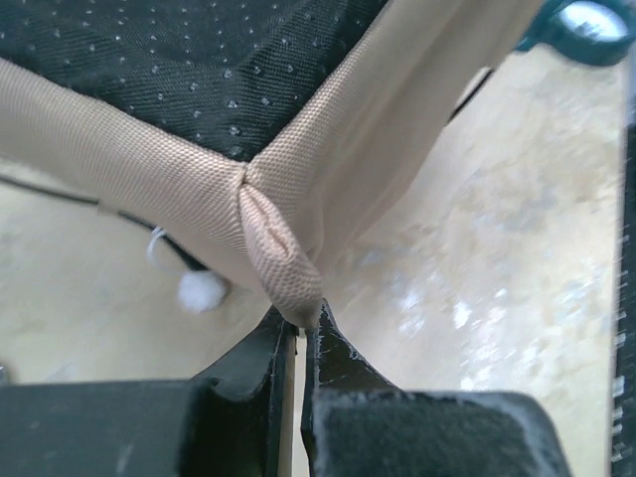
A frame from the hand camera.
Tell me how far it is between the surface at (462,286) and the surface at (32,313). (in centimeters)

41.3

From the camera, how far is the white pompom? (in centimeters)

37.5

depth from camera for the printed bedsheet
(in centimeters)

no printed bedsheet in this image

